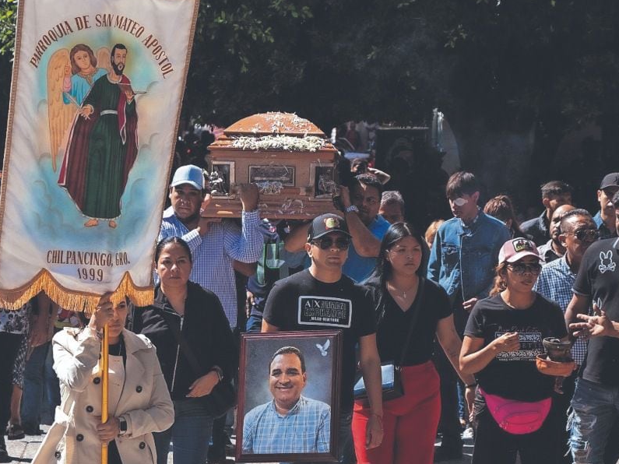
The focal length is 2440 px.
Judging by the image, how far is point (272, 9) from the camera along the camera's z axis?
29238mm

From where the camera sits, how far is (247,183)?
15946 mm

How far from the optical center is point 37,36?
36.0ft

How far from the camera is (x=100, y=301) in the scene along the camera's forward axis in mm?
11405

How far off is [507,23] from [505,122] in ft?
14.7

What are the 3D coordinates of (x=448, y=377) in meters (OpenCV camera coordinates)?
(1.07, 1.13, 18.81)

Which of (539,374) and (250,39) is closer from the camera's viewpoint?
(539,374)

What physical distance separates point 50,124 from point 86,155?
0.29 metres

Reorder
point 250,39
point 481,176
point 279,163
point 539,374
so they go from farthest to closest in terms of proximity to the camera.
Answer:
point 481,176 → point 250,39 → point 279,163 → point 539,374

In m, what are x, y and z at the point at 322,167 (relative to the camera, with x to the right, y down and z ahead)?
(0.09, -0.43, 16.33)

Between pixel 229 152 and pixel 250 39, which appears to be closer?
pixel 229 152

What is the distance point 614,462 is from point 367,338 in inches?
71.2

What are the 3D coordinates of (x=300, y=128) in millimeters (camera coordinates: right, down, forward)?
(-65, -718, 16825)

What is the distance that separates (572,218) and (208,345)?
11.3 feet

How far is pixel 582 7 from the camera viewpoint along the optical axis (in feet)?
102

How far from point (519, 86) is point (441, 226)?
1517 centimetres

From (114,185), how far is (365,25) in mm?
18634

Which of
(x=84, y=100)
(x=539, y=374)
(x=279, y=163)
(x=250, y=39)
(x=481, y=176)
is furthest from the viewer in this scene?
(x=481, y=176)

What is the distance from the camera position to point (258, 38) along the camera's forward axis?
2951cm

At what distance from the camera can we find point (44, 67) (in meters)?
11.1

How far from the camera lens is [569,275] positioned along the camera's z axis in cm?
1557

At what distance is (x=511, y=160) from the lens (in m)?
35.0

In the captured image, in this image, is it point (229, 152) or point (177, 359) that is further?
point (229, 152)
